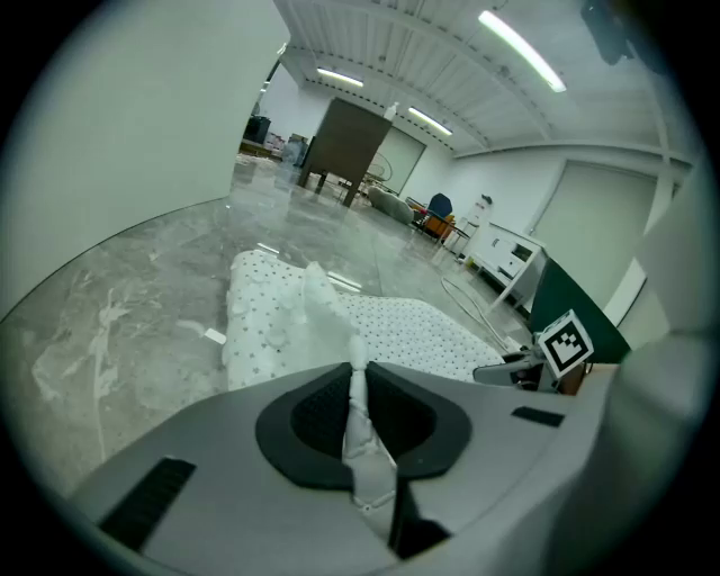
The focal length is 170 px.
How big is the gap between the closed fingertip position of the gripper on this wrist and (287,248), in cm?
33.6

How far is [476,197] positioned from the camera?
3.289 m

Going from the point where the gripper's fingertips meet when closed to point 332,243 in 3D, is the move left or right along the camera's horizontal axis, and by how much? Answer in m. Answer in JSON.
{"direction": "left", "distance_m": 0.090}

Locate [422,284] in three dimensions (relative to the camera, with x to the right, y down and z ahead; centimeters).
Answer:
(23.4, 0.6, 60.1)

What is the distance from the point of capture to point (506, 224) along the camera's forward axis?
7.600ft

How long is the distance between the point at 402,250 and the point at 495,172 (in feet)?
13.602

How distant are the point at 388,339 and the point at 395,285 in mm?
272

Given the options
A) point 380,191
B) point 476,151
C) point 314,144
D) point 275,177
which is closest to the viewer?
point 314,144

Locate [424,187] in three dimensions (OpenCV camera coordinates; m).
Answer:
(2.336, -3.376, 5.328)

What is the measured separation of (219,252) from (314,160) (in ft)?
4.058

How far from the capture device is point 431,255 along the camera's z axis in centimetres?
128.9

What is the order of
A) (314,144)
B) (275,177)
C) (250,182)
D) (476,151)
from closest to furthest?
1. (250,182)
2. (314,144)
3. (275,177)
4. (476,151)

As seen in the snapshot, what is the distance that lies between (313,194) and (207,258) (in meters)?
1.125

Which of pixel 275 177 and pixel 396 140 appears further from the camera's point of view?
pixel 396 140

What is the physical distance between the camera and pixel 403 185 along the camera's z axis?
541.2cm

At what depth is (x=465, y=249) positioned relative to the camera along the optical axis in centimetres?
314.9

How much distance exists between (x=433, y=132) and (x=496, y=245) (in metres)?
4.955

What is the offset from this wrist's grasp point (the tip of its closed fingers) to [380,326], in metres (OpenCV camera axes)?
(0.026, 0.014, 0.141)

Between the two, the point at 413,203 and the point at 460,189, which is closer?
the point at 460,189

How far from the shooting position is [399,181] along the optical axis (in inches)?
211.29

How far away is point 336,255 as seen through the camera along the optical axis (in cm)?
45.5

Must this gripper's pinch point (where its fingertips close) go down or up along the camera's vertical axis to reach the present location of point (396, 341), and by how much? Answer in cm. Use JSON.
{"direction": "down", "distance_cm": 2.8}

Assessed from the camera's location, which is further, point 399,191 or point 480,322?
point 399,191

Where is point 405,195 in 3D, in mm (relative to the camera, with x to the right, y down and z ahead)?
(1671, -3120, 5550)

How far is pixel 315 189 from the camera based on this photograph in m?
1.438

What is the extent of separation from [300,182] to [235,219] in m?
1.062

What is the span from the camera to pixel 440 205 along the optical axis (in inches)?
106.18
